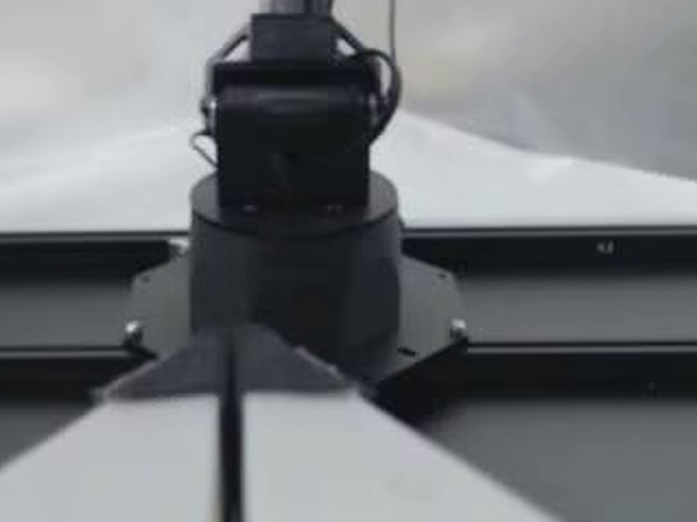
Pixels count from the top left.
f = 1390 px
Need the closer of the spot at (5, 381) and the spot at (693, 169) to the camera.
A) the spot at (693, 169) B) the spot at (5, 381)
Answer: B
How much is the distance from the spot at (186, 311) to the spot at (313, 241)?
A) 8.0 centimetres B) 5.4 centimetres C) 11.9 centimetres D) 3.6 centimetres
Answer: C
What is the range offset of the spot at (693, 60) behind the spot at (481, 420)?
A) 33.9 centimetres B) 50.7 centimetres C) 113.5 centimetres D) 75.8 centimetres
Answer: A
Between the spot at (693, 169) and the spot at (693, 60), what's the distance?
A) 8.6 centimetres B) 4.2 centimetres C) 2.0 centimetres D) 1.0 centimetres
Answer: A
